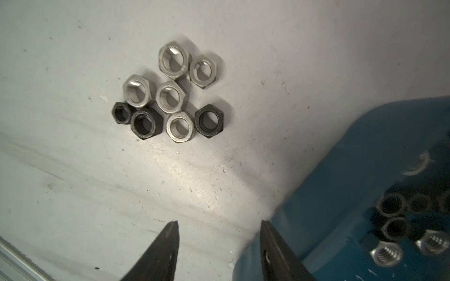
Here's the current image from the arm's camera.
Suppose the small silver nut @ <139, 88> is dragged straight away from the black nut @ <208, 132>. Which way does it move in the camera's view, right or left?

left

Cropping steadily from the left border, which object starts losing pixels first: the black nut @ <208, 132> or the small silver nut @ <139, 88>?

the small silver nut

